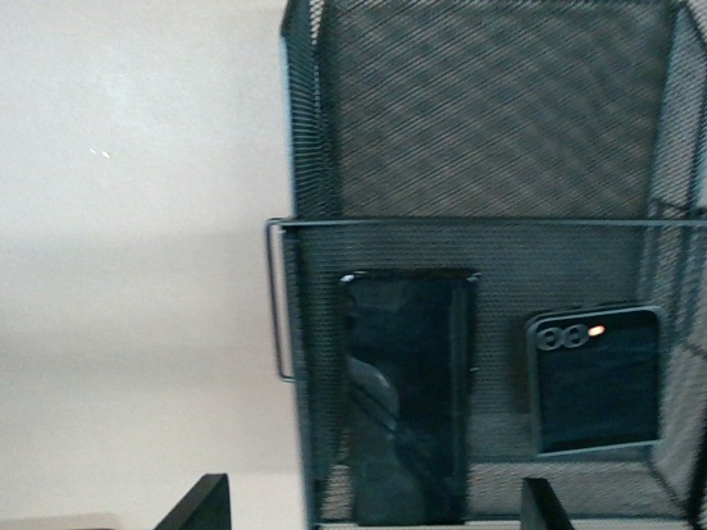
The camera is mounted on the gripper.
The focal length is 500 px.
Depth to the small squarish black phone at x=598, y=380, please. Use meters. That's 0.267 meters.
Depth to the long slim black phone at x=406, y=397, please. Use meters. That's 0.275 meters.
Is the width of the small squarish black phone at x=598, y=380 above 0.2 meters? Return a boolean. false
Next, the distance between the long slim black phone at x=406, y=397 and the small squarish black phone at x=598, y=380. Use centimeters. Straight line: 10.5 centimeters.
